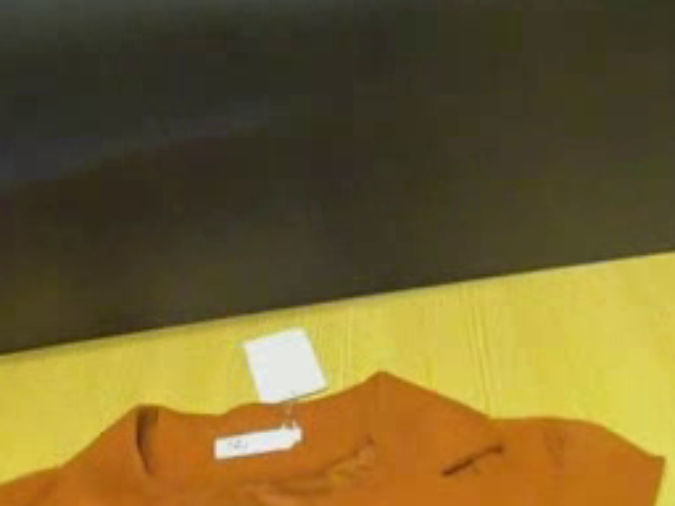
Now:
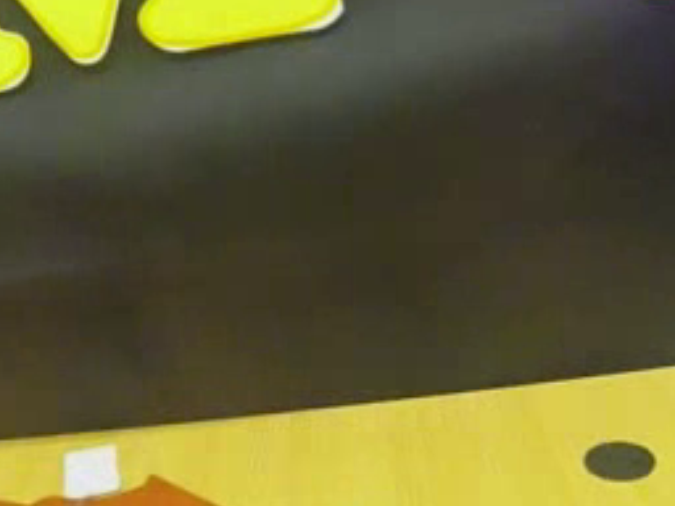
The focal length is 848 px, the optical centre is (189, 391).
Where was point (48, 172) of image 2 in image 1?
[208, 11]
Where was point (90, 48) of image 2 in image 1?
out of view
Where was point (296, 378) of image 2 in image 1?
[518, 242]
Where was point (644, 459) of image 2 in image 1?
out of view
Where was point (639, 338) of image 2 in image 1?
out of view
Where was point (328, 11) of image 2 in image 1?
out of view
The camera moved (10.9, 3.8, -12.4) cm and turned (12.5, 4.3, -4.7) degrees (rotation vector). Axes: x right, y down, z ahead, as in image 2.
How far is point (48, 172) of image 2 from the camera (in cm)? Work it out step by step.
Match in image 1: (208, 11)
Lens distortion: too large to triangulate
Depth by eye ~ 64.9 cm
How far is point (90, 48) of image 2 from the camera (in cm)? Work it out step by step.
Match in image 1: out of view, so can't triangulate
Depth by eye ~ 60.1 cm
